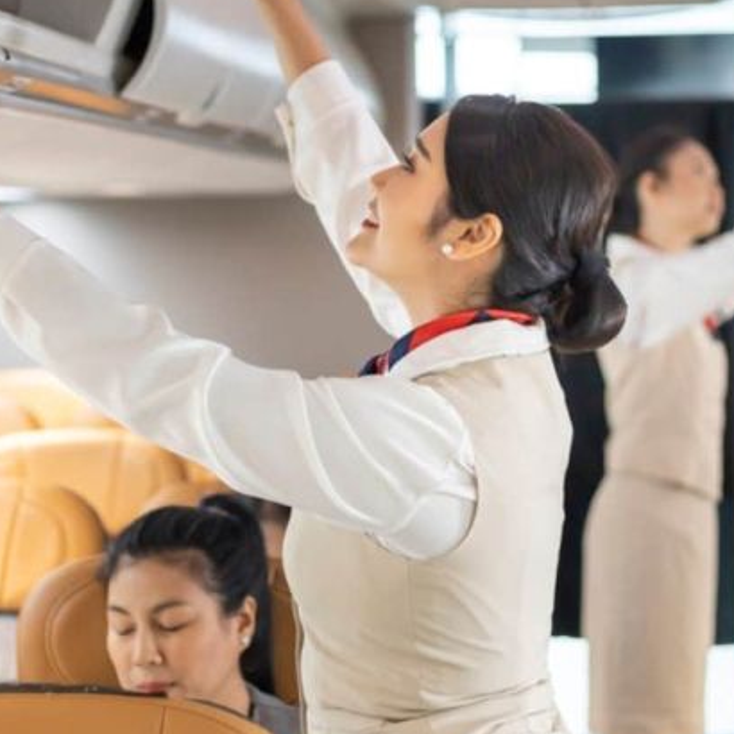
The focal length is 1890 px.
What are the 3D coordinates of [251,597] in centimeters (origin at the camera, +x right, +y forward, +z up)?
(-22, 359, -44)

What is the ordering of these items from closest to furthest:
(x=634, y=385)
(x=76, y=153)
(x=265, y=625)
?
(x=265, y=625), (x=76, y=153), (x=634, y=385)

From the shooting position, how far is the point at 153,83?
397 centimetres

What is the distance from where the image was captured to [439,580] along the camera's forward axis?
2.33 metres

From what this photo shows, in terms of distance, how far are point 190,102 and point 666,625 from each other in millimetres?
2406

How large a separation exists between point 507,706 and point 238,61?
2.60m

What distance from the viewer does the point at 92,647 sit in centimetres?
354

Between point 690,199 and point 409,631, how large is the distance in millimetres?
3490

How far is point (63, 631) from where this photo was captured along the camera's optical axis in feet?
11.6

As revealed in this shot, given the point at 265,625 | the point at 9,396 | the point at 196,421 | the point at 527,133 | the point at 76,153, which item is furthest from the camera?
the point at 9,396

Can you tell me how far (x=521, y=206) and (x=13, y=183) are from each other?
382 cm

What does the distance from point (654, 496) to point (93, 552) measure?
211cm

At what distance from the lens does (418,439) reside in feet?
7.05

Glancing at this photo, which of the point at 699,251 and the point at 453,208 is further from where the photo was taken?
the point at 699,251

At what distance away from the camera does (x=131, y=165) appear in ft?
18.3

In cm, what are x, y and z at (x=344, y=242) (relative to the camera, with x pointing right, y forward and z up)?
(-4, 304, 20)

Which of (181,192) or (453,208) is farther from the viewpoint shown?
(181,192)

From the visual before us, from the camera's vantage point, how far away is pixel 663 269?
4.99m

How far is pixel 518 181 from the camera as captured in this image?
2355 mm

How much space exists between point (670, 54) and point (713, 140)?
0.45m

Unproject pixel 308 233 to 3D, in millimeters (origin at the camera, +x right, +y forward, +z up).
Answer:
(-253, 8225, 581)

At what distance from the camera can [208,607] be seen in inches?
137

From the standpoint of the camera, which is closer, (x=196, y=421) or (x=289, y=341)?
(x=196, y=421)
